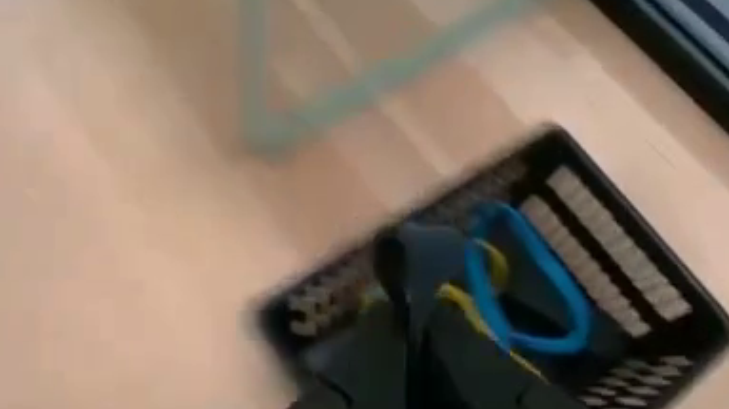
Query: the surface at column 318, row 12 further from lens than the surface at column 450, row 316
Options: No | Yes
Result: Yes
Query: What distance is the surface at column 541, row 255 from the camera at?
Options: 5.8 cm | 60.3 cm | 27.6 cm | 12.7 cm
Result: 27.6 cm
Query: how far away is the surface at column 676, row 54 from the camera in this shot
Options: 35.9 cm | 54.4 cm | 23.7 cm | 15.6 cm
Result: 35.9 cm
